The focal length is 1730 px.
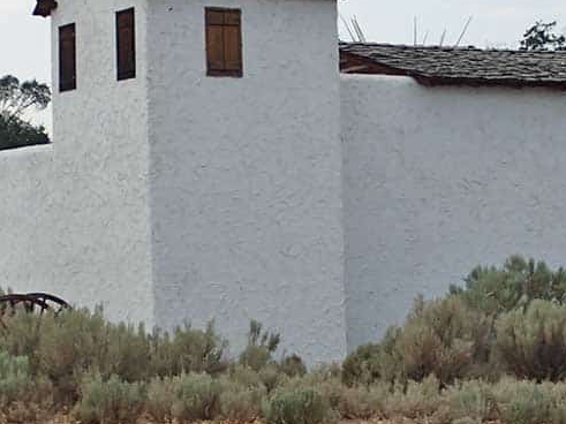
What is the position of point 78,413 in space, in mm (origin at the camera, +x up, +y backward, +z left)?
(-1700, -14686, 1726)

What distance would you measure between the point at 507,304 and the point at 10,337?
17.7 feet

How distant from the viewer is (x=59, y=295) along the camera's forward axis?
1977 centimetres

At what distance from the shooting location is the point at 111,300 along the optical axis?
18.8 metres

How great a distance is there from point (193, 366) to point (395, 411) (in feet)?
8.05

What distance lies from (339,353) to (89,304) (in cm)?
283

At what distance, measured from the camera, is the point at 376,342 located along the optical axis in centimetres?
1903

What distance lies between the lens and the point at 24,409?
15.2 metres

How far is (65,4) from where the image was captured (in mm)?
19914

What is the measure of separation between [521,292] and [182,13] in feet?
15.9

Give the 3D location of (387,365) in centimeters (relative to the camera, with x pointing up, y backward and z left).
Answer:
(-149, -1676, -101)

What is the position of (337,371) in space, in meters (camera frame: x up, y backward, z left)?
(-1.59, -17.27, -0.54)

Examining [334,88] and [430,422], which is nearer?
[430,422]

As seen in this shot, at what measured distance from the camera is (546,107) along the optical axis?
2097cm

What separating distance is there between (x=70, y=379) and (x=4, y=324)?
154cm

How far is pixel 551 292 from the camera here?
63.8ft

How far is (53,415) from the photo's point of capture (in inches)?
607

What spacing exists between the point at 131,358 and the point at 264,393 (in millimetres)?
1664

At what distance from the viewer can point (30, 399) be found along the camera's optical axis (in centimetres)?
1537
